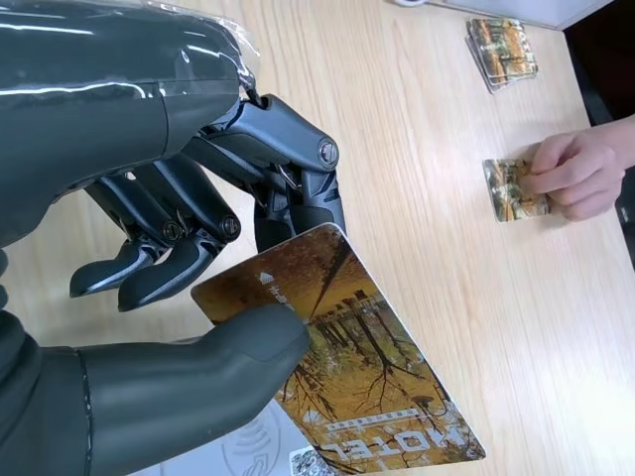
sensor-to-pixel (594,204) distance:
346 millimetres
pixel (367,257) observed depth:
244 millimetres
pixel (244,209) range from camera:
205 millimetres
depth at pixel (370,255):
246 millimetres
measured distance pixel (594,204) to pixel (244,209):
290 millimetres
